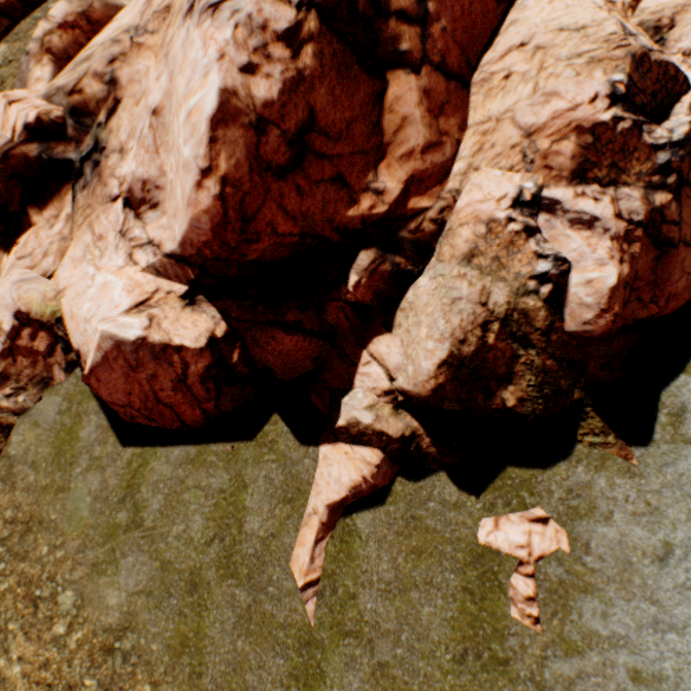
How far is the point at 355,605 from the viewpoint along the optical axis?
10.2 m

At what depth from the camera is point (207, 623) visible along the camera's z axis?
36.1ft

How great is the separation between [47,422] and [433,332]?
496 inches

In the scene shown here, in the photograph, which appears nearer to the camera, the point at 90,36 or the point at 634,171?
the point at 634,171

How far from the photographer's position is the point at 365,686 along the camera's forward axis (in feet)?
32.2

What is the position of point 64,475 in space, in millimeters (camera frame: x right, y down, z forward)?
(-8504, 3871, 13303)

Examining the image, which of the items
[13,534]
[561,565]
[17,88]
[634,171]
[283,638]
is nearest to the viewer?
[634,171]

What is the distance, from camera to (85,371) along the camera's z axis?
12.2m

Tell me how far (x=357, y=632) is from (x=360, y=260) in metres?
8.25

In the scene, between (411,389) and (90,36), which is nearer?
(411,389)

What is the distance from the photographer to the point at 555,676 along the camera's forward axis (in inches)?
358

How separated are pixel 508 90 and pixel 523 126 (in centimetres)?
103

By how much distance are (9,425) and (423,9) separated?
669 inches

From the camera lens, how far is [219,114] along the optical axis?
851 centimetres

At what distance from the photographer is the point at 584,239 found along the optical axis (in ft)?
28.3

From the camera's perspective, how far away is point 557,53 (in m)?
8.86

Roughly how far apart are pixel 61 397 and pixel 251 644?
9403 mm

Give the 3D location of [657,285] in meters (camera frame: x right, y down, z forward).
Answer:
(6.35, -1.27, 9.30)

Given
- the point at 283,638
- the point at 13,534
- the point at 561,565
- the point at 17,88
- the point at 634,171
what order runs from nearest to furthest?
the point at 634,171, the point at 561,565, the point at 283,638, the point at 13,534, the point at 17,88

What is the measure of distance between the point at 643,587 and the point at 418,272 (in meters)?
7.68

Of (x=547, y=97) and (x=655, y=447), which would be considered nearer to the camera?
(x=547, y=97)

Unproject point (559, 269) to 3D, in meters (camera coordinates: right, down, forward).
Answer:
(4.20, -1.52, 8.85)

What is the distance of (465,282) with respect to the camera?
944 cm
